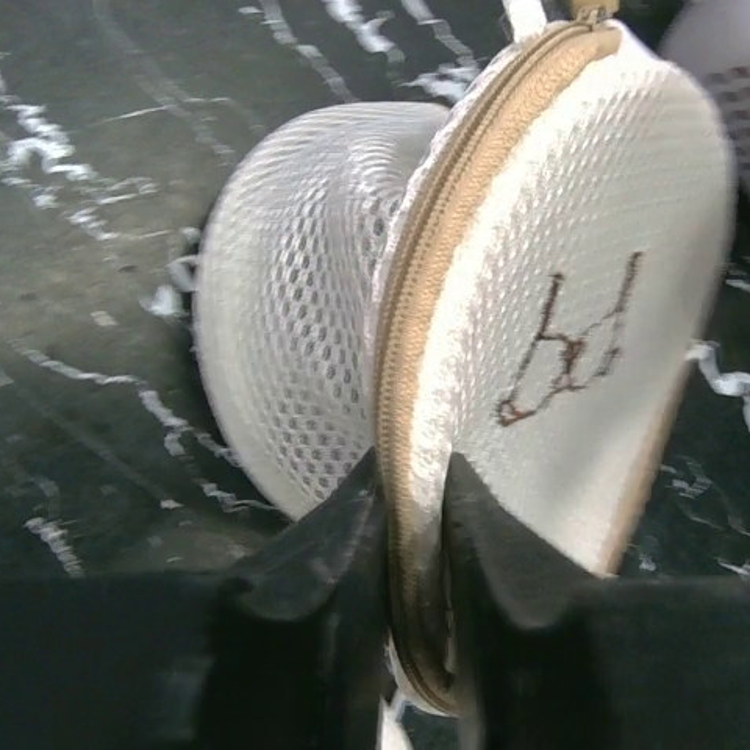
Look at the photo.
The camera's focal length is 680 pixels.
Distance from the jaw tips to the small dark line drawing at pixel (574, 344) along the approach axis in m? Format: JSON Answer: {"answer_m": 0.034}
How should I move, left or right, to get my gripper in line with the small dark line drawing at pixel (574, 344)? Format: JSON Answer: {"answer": "right"}
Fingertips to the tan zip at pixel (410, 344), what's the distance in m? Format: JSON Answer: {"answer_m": 0.048}
